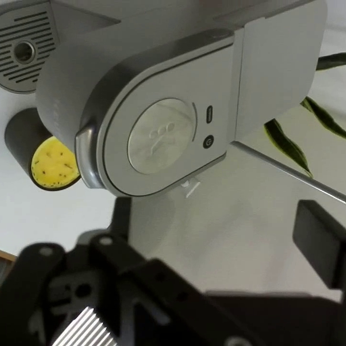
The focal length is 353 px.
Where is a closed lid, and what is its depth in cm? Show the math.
Pixel: (162, 130)
Endpoints: (139, 172), (181, 101)
Apparent size = √((181 - 139)² + (172 - 101)²) = 82 px
Physical size ≈ 6.2 cm
Distance = focal length × physical size / apparent size = 353 × 6.2 / 82 = 26.7 cm
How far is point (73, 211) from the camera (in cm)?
67.3
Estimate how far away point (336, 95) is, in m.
1.023
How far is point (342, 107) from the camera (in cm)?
105.3
